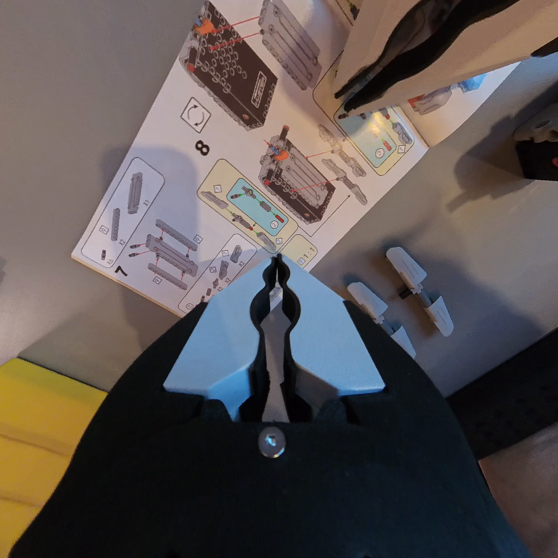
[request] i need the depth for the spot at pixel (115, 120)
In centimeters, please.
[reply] Depth: 11.9cm.
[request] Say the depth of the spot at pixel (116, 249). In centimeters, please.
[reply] Roughly 14.6cm from the viewpoint.
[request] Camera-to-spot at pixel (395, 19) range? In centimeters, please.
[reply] About 8.1cm from the camera.
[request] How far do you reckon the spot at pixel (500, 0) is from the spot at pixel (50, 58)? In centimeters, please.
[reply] That's roughly 17.6cm.
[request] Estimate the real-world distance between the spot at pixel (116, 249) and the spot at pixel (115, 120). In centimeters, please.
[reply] Around 7.0cm, point to point.
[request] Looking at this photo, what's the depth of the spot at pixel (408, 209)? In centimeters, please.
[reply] Its depth is about 15.1cm.
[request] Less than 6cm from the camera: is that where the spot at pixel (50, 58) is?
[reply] no
